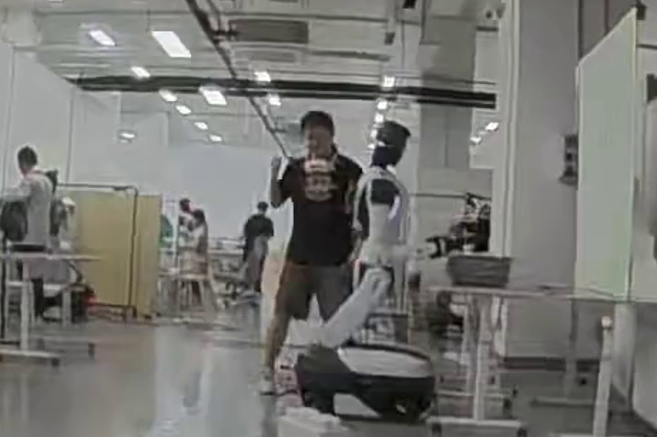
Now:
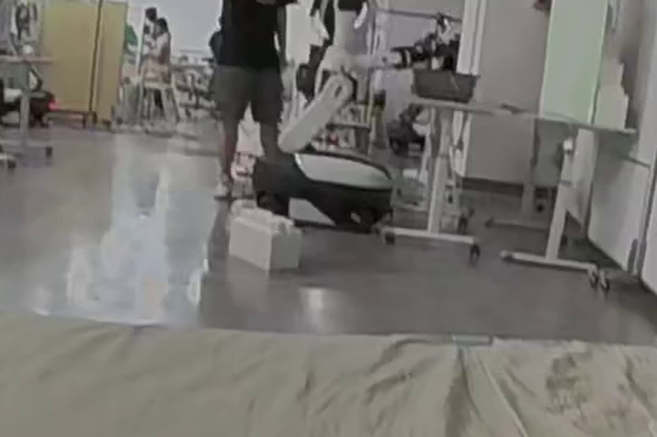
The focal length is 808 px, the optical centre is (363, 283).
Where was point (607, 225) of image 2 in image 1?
[651, 396]
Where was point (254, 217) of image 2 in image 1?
[301, 415]
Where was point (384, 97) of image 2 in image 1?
[418, 280]
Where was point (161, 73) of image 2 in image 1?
[198, 264]
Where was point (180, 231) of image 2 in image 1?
[224, 427]
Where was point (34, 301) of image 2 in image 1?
out of view
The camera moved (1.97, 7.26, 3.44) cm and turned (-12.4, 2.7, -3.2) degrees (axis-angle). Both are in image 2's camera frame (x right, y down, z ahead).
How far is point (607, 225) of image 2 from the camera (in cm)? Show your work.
Match in image 1: (651, 396)
Lens distortion: too large to triangulate
Depth by eye ≈ 398.0 cm
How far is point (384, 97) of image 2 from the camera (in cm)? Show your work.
Match in image 1: (418, 280)
Lens distortion: small
Without the rotation = (418, 280) rotated by (12.4, -2.7, 3.2) degrees = (386, 105)
Parallax in y = 105 - 97 = 8 px, too small to triangulate
Depth by eye ≈ 435.0 cm
